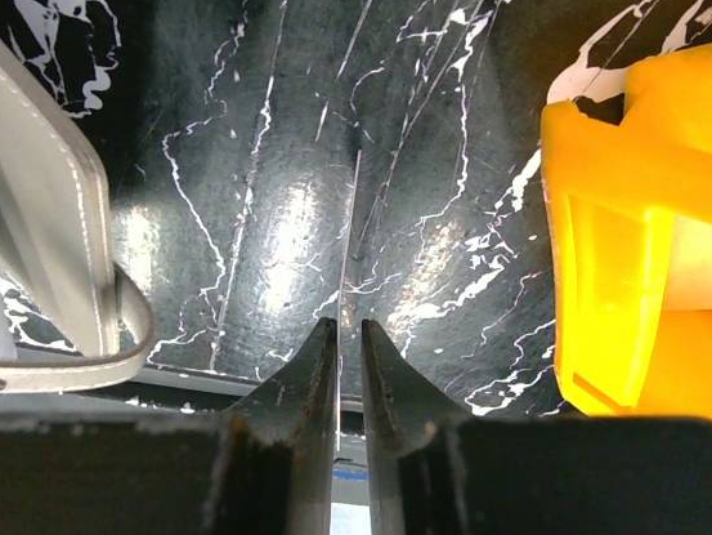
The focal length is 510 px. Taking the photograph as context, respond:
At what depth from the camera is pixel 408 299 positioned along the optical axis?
19.3 centimetres

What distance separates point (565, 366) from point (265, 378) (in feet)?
0.45

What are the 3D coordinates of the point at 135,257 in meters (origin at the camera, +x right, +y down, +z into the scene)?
(-0.078, -0.004, 0.178)

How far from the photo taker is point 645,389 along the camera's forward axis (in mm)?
157

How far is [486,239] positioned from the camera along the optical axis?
167 mm

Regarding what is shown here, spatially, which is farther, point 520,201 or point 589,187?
point 520,201

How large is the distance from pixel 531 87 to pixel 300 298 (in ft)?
0.36

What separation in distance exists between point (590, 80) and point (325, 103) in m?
0.07

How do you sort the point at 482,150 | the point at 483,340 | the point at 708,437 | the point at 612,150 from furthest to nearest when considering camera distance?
the point at 483,340 > the point at 482,150 > the point at 612,150 > the point at 708,437

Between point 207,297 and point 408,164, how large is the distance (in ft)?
0.32

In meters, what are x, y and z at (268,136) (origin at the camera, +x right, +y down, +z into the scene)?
(-0.024, -0.036, 0.138)

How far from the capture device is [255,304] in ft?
0.65

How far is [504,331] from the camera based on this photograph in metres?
0.21

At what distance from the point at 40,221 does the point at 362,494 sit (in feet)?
0.99

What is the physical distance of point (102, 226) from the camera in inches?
3.53

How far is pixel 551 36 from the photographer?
0.12m

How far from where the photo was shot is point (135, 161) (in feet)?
0.48

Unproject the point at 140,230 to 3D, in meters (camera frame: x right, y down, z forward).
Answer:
(-0.072, -0.012, 0.167)

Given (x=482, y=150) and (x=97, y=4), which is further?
(x=482, y=150)

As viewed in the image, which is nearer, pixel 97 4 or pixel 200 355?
pixel 97 4

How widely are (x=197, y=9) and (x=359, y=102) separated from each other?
4.3 centimetres

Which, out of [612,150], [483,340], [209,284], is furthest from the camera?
[483,340]

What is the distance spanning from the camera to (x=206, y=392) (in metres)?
0.26
